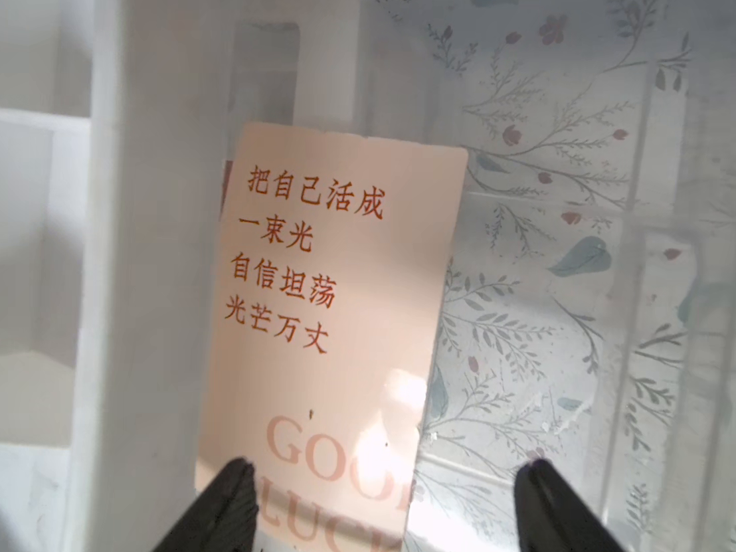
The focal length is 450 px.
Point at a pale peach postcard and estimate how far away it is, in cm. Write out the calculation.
Pixel: (327, 322)
Endpoints: (284, 542), (353, 134)
Size in the image = √((353 − 284)² + (542 − 134)²) = 414 px
Physical size ≈ 13.9 cm
Depth = focal length × physical size / size in the image = 450 × 13.9 / 414 = 15.1 cm
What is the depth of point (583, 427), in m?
0.254
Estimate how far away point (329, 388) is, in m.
0.154
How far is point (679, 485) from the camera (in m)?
0.234
